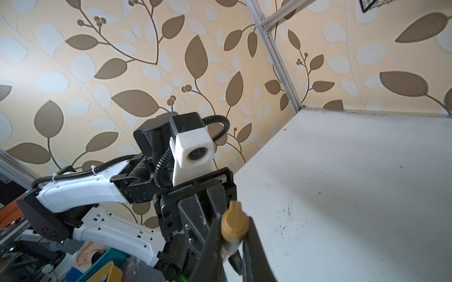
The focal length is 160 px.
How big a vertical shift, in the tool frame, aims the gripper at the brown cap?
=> 1.9cm up.
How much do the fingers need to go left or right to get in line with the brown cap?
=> 0.3cm right.
